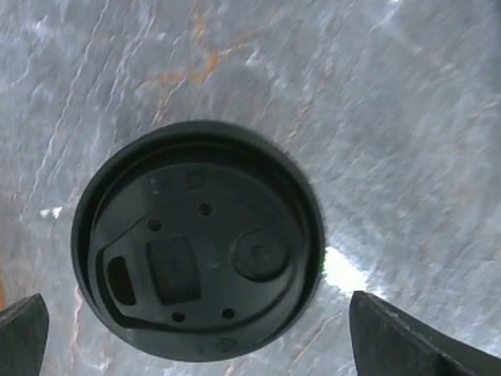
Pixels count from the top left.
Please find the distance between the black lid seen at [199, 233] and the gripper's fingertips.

About 29mm.

